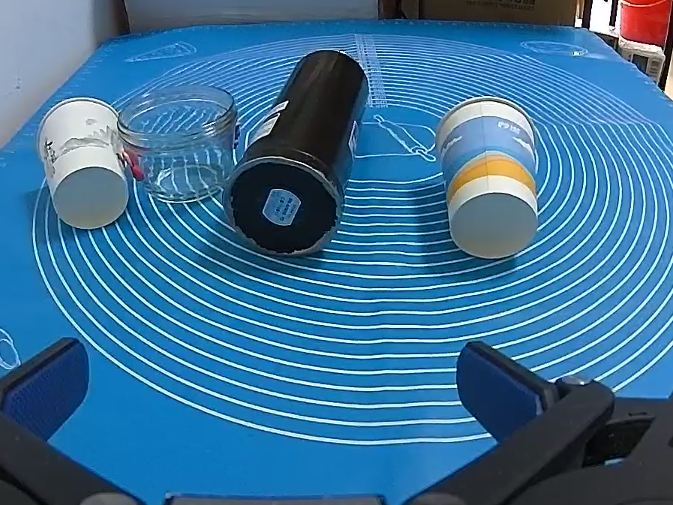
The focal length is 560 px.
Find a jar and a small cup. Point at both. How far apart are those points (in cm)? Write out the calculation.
Jar: pixel (178, 142), depth ≈ 37.9 cm
Small cup: pixel (83, 165), depth ≈ 34.8 cm
Difference in the image plane ≈ 6.1 cm
Depth difference = 37.9 - 34.8 = 3.1 cm
Total distance = sqrt(difference in the image plane^2 + depth difference^2) = sqrt(6.1^2 + 3.1^2) = 6.8 cm
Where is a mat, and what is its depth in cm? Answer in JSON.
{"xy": [612, 202], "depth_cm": 35.8}
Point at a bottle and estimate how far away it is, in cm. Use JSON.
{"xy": [304, 157], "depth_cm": 30.9}
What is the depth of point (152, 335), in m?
0.292
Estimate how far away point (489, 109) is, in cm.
33.8
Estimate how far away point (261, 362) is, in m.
0.273
